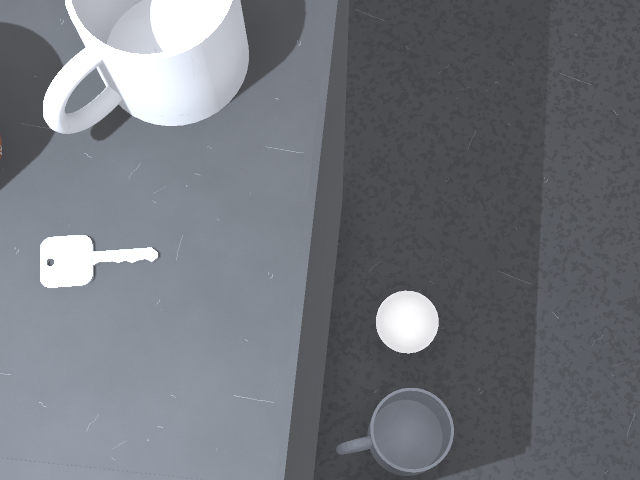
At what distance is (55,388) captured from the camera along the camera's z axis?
1.540ft

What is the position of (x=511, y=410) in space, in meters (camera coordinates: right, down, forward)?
(0.211, 0.188, 1.080)

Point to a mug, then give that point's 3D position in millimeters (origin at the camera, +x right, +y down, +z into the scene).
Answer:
[157,78], at (-75, -74, 452)

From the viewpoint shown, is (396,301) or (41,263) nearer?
(41,263)

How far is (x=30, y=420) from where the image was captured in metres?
0.465

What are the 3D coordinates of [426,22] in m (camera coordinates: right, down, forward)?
(0.132, -0.269, 1.212)

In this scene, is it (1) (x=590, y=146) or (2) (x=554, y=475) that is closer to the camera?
(2) (x=554, y=475)

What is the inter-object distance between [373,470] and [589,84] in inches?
20.79

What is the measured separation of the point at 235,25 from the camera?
461mm

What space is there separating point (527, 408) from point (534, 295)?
0.128 meters

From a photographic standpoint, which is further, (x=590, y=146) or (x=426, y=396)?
(x=590, y=146)

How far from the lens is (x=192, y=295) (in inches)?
18.94

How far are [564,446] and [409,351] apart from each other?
0.655ft

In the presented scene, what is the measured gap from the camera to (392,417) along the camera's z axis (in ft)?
3.529

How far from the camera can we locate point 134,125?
506 millimetres

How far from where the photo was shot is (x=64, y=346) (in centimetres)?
47.5

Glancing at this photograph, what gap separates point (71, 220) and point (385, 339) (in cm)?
61.0

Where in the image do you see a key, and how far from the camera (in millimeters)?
(80,260), 484 millimeters

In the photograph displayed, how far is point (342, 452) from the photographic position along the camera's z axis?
101.2 cm
